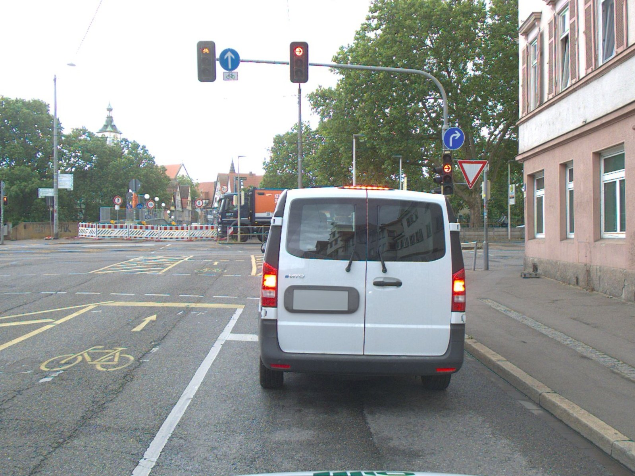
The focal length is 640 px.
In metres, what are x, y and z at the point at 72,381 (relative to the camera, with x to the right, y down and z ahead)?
(-2.41, 1.35, 6.38)

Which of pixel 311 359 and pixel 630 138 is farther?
pixel 630 138

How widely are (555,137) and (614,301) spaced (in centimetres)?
559

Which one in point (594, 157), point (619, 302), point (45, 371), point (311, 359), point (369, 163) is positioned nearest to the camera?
point (311, 359)

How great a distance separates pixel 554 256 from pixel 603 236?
9.53 ft

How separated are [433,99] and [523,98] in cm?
3320

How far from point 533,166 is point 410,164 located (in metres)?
30.5

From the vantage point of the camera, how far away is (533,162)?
60.4 ft

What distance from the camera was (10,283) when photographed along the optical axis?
50.9 ft

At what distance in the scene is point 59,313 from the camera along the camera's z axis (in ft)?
35.0

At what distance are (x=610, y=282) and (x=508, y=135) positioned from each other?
37224mm

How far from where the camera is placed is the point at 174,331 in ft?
30.3

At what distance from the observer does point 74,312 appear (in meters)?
10.8

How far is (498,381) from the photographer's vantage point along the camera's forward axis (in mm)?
6747

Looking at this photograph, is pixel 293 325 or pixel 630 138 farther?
pixel 630 138

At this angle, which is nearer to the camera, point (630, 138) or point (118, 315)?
point (118, 315)

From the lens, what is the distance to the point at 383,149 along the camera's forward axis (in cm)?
4140

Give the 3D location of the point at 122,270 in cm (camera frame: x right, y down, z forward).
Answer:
(-576, 92, 1904)

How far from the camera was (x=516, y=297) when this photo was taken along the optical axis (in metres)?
13.2

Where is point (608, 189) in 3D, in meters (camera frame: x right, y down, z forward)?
(6.34, -1.00, 13.84)

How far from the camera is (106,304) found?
11882 millimetres

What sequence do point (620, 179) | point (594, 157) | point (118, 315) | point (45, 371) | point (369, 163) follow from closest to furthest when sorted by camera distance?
point (45, 371) < point (118, 315) < point (620, 179) < point (594, 157) < point (369, 163)

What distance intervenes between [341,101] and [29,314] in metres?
35.9
